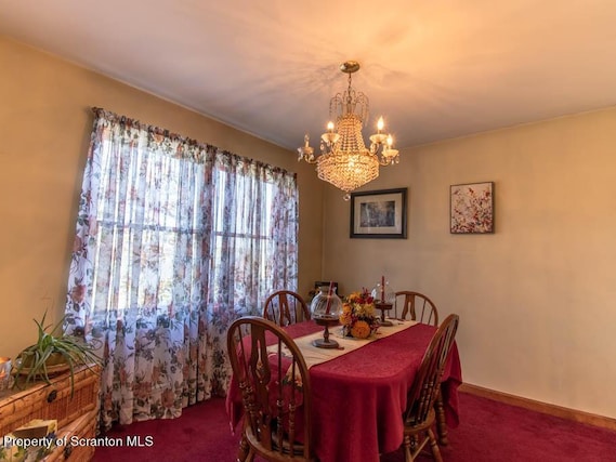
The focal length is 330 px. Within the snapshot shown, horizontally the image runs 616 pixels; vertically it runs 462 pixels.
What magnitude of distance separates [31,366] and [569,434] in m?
3.50

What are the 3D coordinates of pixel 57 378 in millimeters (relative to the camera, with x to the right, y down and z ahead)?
(-1337, 787, 1769)

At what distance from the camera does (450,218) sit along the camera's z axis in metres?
3.41

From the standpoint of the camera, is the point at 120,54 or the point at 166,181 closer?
the point at 120,54

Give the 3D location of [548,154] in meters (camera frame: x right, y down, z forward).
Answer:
(2.09, -0.67, 2.95)

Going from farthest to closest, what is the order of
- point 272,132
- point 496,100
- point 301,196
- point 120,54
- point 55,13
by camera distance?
point 301,196, point 272,132, point 496,100, point 120,54, point 55,13

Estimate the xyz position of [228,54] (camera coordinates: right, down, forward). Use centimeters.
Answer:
(-50, -110, 209)

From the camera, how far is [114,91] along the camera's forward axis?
2.40 metres

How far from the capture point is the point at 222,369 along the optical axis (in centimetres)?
294

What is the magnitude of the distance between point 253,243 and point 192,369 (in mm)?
1234

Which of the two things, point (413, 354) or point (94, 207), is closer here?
point (413, 354)

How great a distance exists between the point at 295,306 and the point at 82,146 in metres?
2.09

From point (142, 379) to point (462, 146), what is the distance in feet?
11.5

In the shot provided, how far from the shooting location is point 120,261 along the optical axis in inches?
92.0

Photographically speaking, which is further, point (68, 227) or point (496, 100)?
point (496, 100)

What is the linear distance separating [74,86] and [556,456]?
3974mm

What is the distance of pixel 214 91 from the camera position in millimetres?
2577

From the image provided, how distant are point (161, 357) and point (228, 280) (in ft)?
2.70

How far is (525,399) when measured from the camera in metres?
2.92

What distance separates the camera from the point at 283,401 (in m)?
1.45

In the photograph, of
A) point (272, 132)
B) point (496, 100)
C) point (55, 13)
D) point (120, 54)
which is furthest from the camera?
point (272, 132)

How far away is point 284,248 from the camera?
3658mm

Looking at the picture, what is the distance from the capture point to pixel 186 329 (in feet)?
8.85
